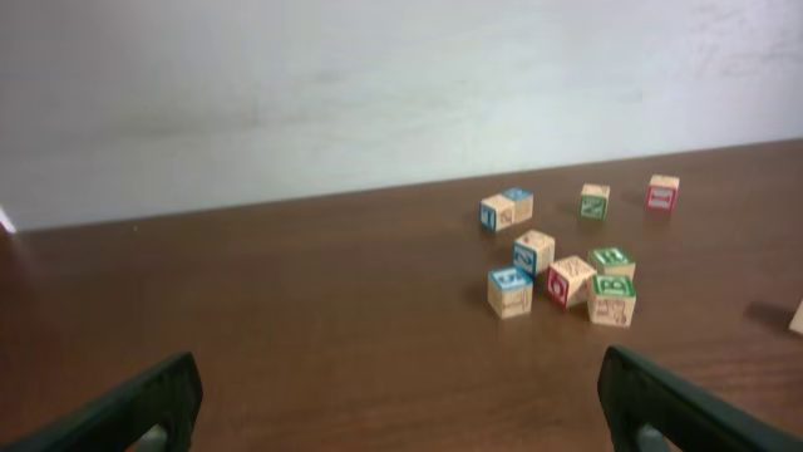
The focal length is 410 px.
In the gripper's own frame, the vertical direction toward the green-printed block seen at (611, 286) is down.
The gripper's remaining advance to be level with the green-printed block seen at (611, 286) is 8.4 inches.
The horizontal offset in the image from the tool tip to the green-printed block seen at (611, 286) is 6.9 inches to the right.
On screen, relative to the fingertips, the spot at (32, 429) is lower.
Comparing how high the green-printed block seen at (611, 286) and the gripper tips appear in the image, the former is higher.
